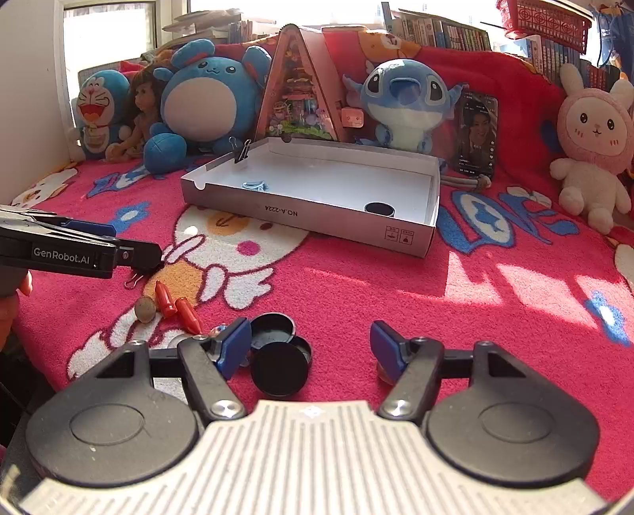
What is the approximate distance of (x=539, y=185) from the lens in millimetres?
401

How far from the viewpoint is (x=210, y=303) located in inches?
8.59

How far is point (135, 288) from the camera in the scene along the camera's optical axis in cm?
22.9

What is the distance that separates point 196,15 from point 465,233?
74.4 cm

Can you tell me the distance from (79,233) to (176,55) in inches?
18.51

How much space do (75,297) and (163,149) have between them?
30.2 centimetres

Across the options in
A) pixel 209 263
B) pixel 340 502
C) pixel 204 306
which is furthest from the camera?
pixel 209 263

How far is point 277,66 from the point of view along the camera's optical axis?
42.6 cm

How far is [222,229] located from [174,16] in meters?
0.972

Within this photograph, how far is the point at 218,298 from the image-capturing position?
0.733 ft

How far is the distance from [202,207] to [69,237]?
0.225m

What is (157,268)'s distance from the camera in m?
0.252

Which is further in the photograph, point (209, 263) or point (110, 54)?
point (110, 54)

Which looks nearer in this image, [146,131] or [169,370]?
[169,370]

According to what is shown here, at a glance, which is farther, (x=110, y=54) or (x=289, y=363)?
(x=110, y=54)

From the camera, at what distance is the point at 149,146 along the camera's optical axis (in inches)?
16.72

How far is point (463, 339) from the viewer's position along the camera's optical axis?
0.187m

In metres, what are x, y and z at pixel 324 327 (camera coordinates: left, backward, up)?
(-0.008, -0.205, -0.053)

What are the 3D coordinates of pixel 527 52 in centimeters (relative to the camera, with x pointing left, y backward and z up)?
(-40.3, -34.7, 37.9)

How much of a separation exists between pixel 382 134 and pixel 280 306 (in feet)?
1.137

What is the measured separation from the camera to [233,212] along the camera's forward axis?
32.8 cm

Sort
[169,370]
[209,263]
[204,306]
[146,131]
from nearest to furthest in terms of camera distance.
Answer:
[169,370] < [204,306] < [209,263] < [146,131]

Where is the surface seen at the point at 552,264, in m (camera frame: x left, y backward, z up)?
(-0.265, -0.248, -0.013)
